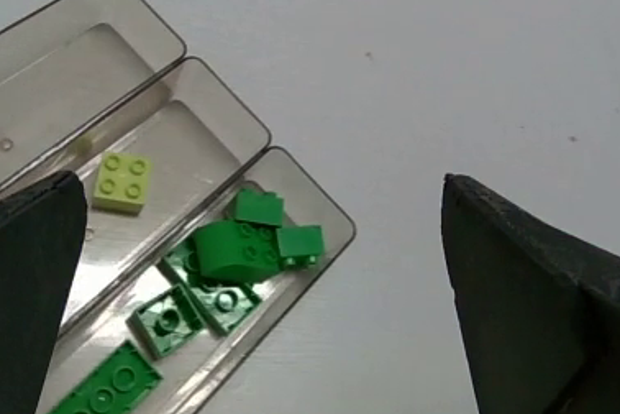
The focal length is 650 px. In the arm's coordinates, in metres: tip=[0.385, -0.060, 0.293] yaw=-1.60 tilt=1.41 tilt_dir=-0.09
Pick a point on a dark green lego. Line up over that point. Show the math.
Dark green lego: at (95, 406)
Spot straight below the gripper: (112, 360)
Gap right in the image ≈ -0.006 m
Gap up in the image ≈ -0.025 m
Image right, in the arm's axes = (cos(yaw), sin(yaw)) = (cos(-1.60), sin(-1.60)) = (-0.029, -1.000)
Image up, in the arm's axes = (-sin(yaw), cos(yaw)) = (1.000, -0.029)
Move = gap right * image right + gap up * image up = -0.006 * (-0.029, -1.000) + (-0.025) * (1.000, -0.029) = (-0.025, 0.007) m
Goal = tip + move = (0.385, -0.060) + (-0.025, 0.007) = (0.360, -0.053) m
Length of the move = sqrt((-0.025)^2 + 0.007^2) = 0.026 m
Lined up before the move (within 0.02 m)? 0.026 >= 0.02, so no
